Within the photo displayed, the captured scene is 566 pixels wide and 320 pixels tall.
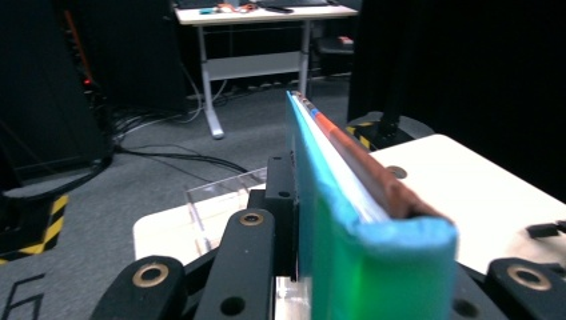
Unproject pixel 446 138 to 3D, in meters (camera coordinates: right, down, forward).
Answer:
(0.448, -0.060, 0.790)

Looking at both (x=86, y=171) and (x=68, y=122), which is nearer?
(x=68, y=122)

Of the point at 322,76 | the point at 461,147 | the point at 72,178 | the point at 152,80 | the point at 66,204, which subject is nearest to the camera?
the point at 461,147

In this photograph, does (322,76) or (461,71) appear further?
(322,76)

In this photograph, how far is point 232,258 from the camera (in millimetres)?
61

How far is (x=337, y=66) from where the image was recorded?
2556 millimetres

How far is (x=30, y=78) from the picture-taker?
124.3 cm

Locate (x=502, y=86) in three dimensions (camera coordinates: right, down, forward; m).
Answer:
(0.933, -0.315, 1.220)

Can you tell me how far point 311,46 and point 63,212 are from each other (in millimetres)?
1966

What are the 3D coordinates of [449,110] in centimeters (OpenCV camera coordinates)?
(88.4, -26.7, 153.3)

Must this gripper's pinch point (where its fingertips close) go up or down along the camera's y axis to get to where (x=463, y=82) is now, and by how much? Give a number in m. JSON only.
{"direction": "up", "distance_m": 0.391}

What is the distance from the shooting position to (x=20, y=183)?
133.3cm

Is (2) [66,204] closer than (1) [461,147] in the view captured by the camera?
No

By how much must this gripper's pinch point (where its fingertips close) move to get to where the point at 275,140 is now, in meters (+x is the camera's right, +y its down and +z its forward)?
(-0.058, -0.135, 1.793)

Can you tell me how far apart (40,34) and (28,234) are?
32.88 inches

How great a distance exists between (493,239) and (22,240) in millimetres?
1605

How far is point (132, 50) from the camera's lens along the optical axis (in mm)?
1696

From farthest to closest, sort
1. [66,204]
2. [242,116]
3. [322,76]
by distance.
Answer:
[322,76] → [242,116] → [66,204]

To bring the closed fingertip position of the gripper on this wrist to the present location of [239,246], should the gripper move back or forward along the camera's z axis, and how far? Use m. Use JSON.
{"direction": "back", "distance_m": 0.049}

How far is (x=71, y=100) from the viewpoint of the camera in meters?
1.366

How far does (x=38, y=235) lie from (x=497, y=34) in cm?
211.3

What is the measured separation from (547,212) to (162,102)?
6.378 ft

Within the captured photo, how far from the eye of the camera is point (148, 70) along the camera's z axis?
69.60 inches

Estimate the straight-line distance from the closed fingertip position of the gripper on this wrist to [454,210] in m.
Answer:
0.573

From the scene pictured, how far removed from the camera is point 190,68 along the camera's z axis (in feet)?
6.700

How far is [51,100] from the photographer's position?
132.5cm

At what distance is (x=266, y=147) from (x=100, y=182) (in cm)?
93.5
